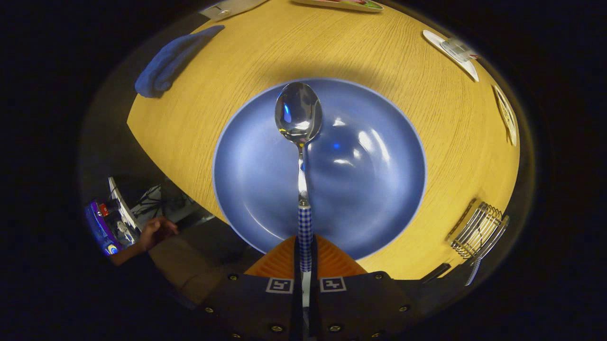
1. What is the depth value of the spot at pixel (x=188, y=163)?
16.8 cm.
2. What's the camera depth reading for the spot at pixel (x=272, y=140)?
13.8 cm.
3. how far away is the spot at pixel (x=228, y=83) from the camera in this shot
13.7 cm.
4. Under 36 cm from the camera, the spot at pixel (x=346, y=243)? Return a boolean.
True
